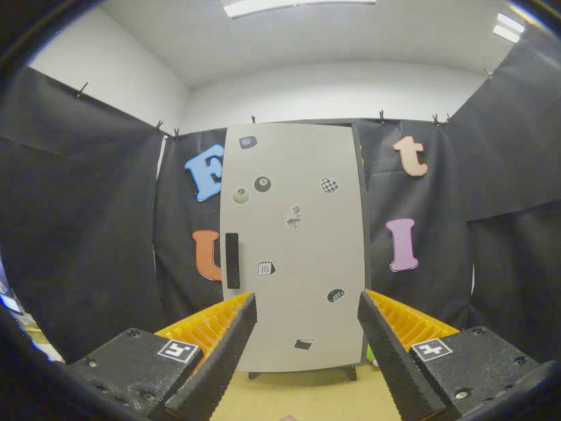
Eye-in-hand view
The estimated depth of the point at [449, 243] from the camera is 83.3 centimetres.
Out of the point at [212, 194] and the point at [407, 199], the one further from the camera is the point at [212, 194].
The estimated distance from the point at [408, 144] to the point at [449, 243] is 60.8 centimetres.
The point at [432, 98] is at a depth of 136.3 centimetres.
